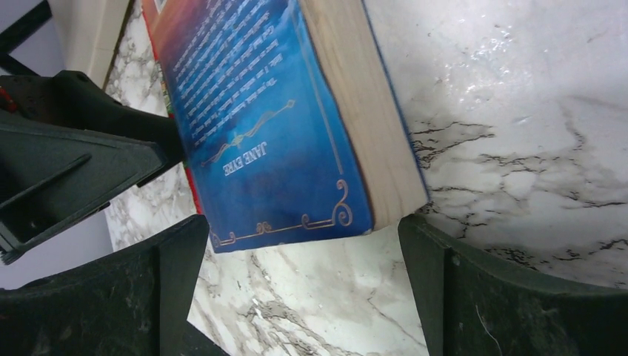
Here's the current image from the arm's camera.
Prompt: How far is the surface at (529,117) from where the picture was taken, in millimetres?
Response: 109 mm

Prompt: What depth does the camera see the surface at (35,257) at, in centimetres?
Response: 67.3 cm

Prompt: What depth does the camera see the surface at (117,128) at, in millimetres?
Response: 235 mm

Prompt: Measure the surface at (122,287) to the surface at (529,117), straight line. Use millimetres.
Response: 135 mm

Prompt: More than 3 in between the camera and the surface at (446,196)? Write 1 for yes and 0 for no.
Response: 1

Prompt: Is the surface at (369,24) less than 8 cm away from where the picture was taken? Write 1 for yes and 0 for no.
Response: 0

